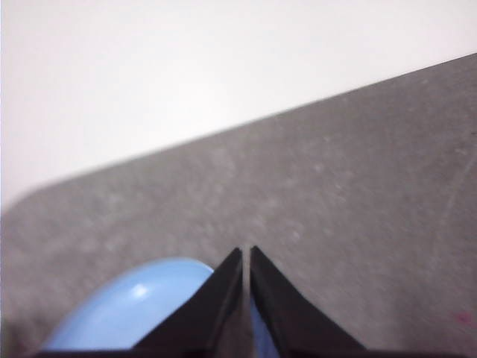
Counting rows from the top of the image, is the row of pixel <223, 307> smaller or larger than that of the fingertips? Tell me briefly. The row number is larger for pixel <223, 307>.
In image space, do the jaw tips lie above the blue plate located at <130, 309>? Yes.
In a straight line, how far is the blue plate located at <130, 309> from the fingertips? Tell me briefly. I'd put it at 0.283 meters.
